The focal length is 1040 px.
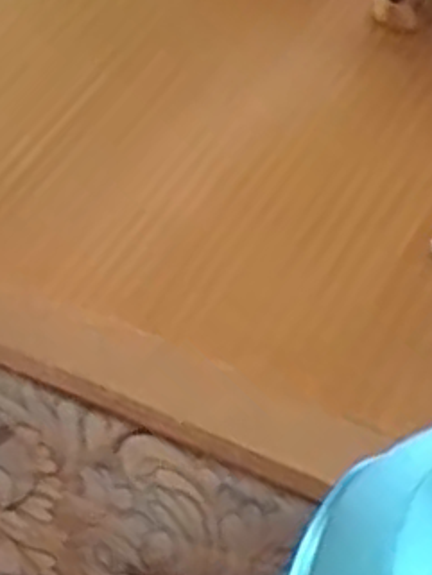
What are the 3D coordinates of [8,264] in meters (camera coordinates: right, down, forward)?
(-0.135, -0.015, 0.699)

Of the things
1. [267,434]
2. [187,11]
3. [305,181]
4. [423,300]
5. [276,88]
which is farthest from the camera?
[187,11]

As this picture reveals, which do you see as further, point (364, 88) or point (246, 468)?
point (364, 88)

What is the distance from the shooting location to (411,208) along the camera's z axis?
678 millimetres

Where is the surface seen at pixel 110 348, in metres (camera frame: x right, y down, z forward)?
(-0.064, 0.038, 0.645)

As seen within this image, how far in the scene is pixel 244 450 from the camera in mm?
579

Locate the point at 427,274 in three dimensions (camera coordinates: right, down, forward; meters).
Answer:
(0.133, -0.008, 0.645)

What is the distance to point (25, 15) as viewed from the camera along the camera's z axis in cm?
87.1

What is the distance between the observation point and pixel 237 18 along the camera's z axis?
33.30 inches

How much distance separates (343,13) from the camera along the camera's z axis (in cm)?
82.3

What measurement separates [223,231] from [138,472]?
167 millimetres

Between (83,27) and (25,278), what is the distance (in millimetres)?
259

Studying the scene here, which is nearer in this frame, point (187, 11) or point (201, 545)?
point (201, 545)

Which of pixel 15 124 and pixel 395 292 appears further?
pixel 15 124

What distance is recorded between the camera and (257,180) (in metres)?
0.709

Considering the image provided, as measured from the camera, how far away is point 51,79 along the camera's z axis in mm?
812

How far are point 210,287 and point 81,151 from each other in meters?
0.170

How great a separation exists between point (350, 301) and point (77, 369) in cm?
17.2

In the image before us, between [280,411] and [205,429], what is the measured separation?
44mm

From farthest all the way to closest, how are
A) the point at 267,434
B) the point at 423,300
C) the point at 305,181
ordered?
the point at 305,181 → the point at 423,300 → the point at 267,434

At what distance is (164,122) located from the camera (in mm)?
766

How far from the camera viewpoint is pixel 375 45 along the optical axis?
2.604ft

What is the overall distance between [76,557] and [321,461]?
0.637 ft
